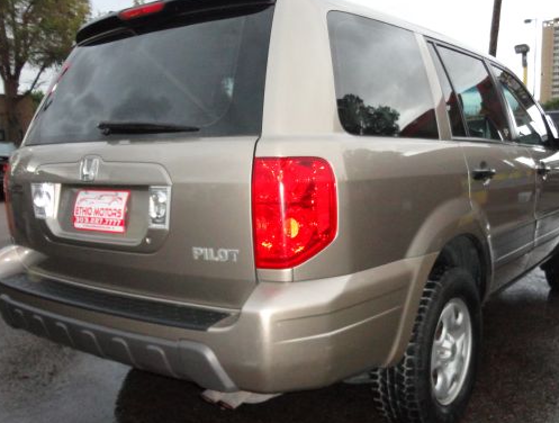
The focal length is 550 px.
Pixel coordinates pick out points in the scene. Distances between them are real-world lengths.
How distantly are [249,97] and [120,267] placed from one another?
0.80 meters

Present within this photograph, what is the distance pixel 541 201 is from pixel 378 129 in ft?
6.28

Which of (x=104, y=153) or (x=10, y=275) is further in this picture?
(x=10, y=275)

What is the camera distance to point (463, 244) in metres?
2.58

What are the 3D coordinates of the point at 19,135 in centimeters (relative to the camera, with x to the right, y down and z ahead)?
(-1542, -451, 3317)

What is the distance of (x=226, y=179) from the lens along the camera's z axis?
1817 mm

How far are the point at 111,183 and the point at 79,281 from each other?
49 cm

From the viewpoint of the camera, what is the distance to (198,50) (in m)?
2.10

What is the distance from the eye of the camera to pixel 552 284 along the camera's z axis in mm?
4497

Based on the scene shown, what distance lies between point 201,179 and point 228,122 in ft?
0.73

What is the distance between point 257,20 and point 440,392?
5.67ft

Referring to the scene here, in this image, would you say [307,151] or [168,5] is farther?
[168,5]

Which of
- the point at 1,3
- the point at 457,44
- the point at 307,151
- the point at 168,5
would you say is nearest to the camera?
the point at 307,151

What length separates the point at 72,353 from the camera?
339 centimetres

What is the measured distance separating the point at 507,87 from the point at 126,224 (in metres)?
2.66

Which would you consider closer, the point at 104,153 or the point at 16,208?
the point at 104,153

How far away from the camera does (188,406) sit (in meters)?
2.72

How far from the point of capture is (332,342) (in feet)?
5.91

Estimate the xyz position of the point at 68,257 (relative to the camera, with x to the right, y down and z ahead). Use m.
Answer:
(-0.87, 0.19, 2.28)

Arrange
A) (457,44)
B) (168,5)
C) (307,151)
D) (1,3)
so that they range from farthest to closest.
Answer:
(1,3) → (457,44) → (168,5) → (307,151)

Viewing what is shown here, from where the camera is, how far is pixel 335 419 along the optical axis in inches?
100

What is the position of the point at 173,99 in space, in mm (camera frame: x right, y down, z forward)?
(-397, -421, 2087)

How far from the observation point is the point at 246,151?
1.80 metres
